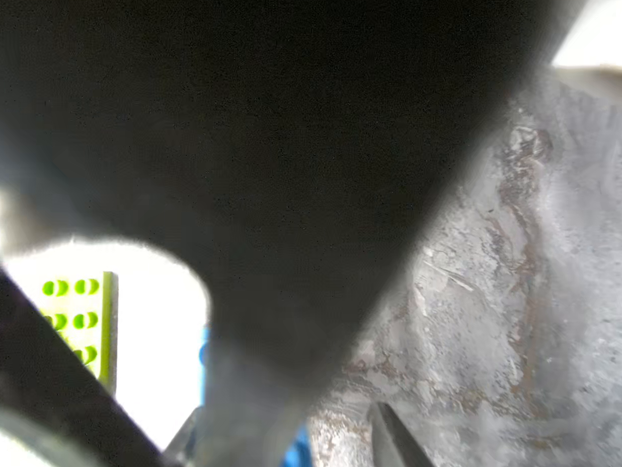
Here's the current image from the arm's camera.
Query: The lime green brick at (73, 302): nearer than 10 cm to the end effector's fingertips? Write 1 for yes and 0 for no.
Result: 0
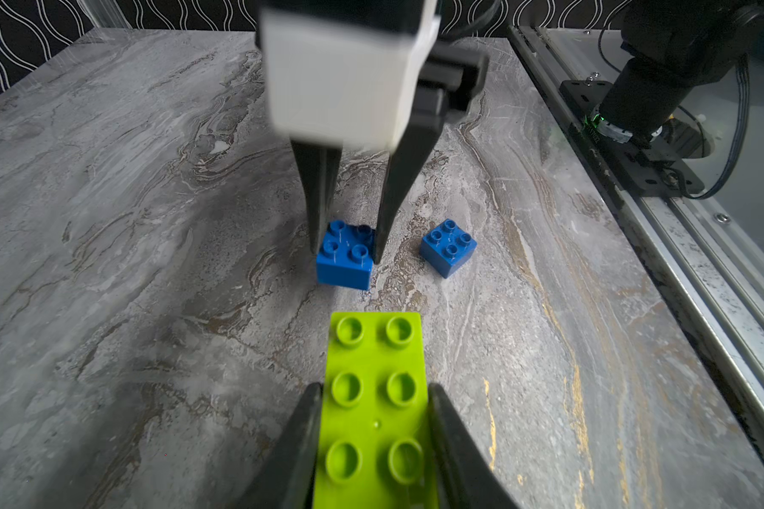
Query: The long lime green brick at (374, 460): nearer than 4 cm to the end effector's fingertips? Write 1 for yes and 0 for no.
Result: 1
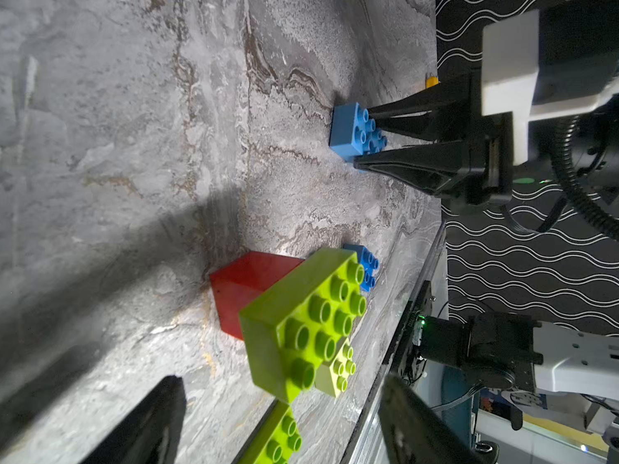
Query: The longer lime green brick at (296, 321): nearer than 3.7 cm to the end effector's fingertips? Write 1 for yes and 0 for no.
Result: 1
